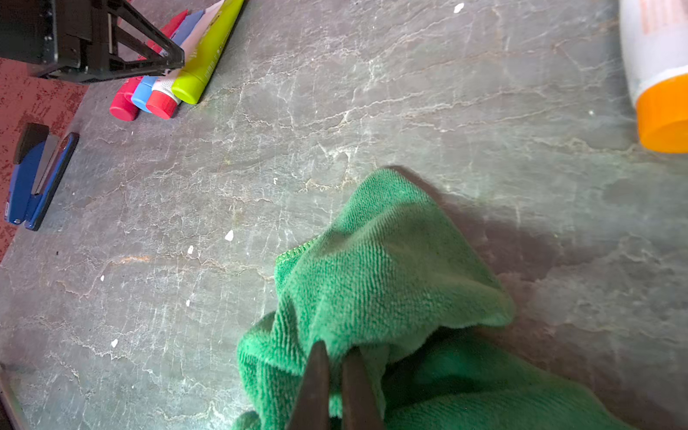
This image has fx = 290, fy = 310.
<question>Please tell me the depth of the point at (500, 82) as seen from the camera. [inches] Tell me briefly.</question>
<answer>The depth is 6.9 inches.</answer>
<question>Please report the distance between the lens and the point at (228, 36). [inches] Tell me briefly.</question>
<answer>Its depth is about 13.3 inches.</answer>
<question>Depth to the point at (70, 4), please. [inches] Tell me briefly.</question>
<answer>Depth: 7.6 inches.</answer>
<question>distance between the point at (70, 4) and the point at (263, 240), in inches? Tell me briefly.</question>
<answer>Best guess: 8.2 inches.</answer>
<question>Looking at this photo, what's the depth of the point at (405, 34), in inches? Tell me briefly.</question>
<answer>Roughly 8.6 inches.</answer>
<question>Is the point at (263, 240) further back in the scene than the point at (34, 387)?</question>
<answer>No</answer>
